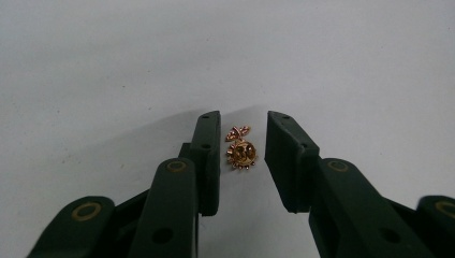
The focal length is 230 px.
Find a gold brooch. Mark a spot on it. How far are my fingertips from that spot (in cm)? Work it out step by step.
Where the fingertips would meet: at (248, 133), depth ≈ 11.2 cm
Gold brooch: at (241, 157), depth ≈ 11.2 cm
Ahead = object depth − fingertip depth = 11.2 − 11.2 = 0.0 cm
Right of the fingertips ≈ -0.3 cm
Down from the fingertips ≈ 1.2 cm
Straight-line distance = √(ahead² + right² + down²) = √(0.0² + (-0.3)² + 1.2²) = 1.2 cm
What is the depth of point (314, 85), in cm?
13.1
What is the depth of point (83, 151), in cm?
10.5
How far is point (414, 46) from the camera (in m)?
0.15
